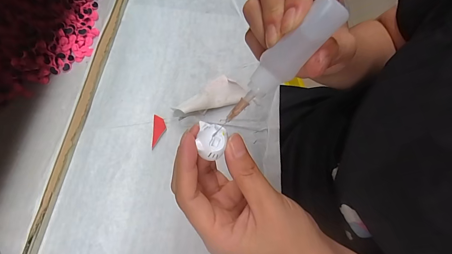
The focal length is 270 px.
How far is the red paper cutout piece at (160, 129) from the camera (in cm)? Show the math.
Edges: (154, 114), (152, 149)
Actual size ≈ 4.0 cm
Size in pixels = √((154 - 152)² + (149 - 114)²) = 35 px
Depth = focal length × actual size / size in pixels = 270 × 4.0 / 35 = 30.9 cm
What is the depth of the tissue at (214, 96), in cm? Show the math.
Edges: (172, 108), (246, 90)
Actual size ≈ 9.1 cm
Size in pixels = √((246 - 172)² + (108 - 90)²) = 76 px
Depth = focal length × actual size / size in pixels = 270 × 9.1 / 76 = 32.3 cm
